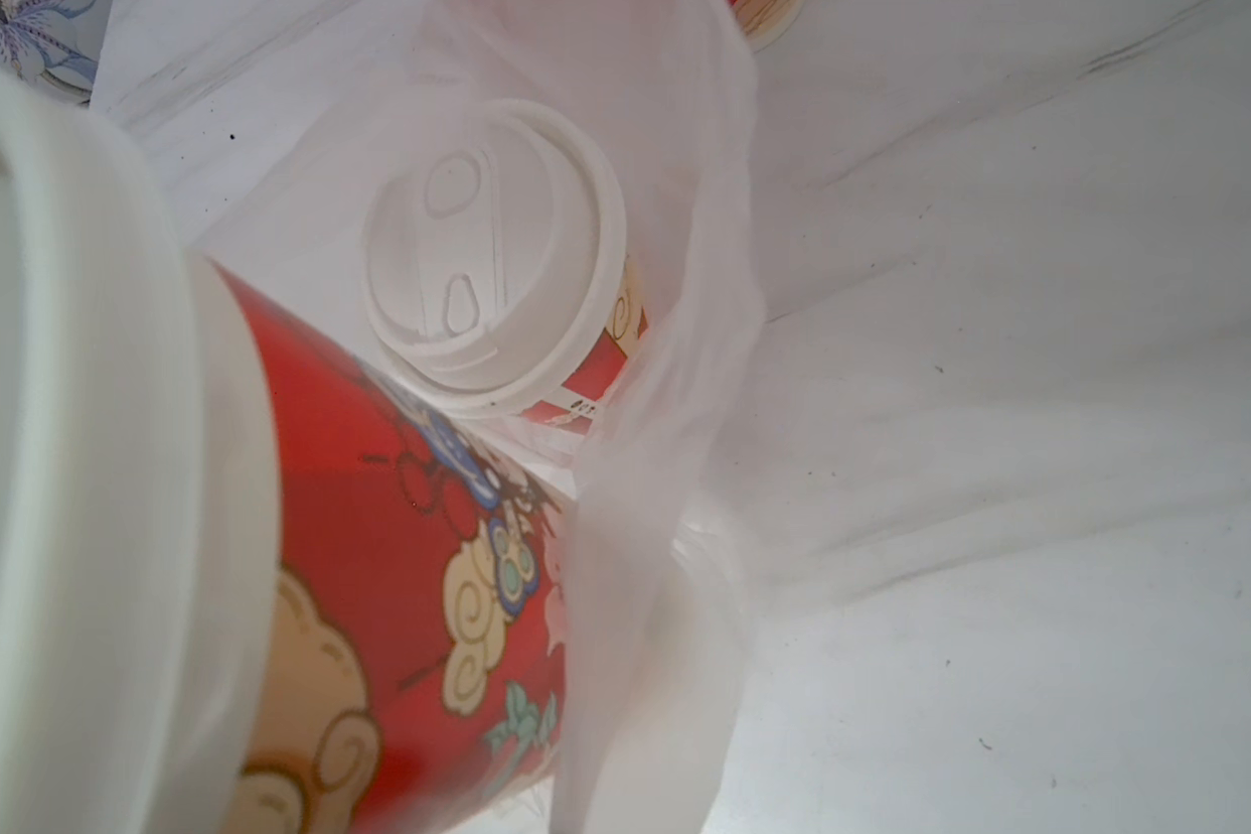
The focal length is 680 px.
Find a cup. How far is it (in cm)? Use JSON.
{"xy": [500, 284], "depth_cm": 18.3}
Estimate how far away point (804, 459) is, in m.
0.318
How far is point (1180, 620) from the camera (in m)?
0.255
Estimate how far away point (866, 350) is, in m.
0.310
